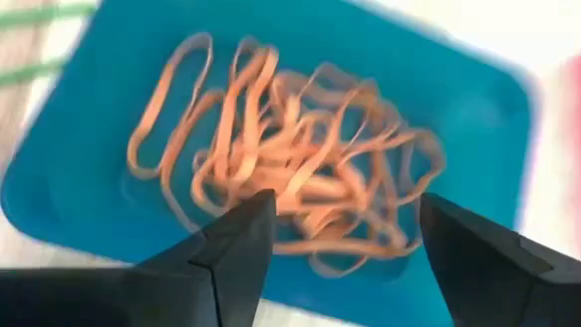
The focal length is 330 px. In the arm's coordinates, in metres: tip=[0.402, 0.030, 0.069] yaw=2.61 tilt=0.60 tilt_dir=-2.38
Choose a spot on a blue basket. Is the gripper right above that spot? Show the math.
Blue basket: pixel (87, 191)
Where the gripper would land: (321, 209)
Gap right in the picture ≈ -0.111 m
Gap up in the picture ≈ 0.007 m
Picture right, in the arm's axes = (cos(yaw), sin(yaw)) = (cos(2.61), sin(2.61)) = (-0.862, 0.507)
Picture up, in the arm's axes = (-sin(yaw), cos(yaw)) = (-0.507, -0.862)
Move = gap right × picture right + gap up × picture up = -0.111 × (-0.862, 0.507) + 0.007 × (-0.507, -0.862) = (0.092, -0.062) m
Goal = tip + move = (0.402, 0.030) + (0.092, -0.062) = (0.494, -0.032) m
Length of the move = √(0.092² + (-0.062)²) = 0.111 m
Lined up (within 0.02 m)? 0.111 ≥ 0.02, so no
